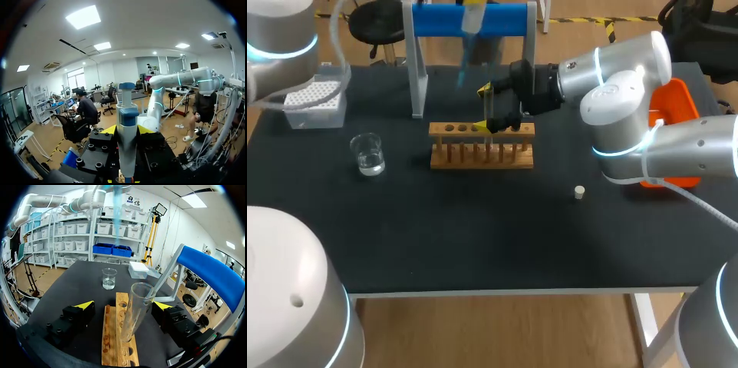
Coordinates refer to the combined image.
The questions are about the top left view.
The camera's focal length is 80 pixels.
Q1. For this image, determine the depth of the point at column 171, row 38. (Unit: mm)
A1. About 2240 mm

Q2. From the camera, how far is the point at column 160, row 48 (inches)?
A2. About 136.1 in

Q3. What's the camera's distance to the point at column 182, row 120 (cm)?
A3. About 176.8 cm

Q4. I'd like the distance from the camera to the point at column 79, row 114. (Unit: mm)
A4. About 2426 mm

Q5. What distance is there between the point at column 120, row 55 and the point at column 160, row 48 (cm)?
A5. About 226.4 cm

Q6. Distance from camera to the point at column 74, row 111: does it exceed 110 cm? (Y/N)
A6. Y

